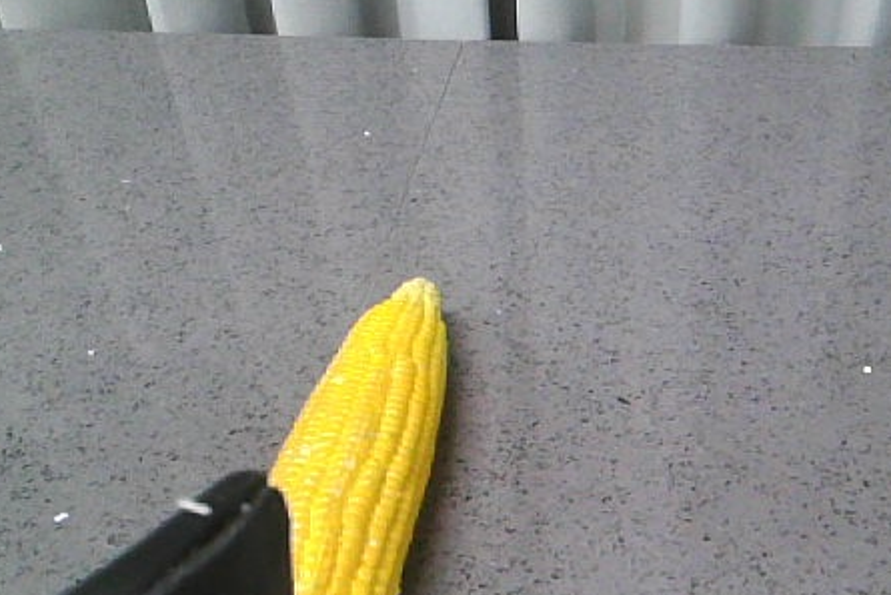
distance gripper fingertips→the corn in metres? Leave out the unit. 0.218
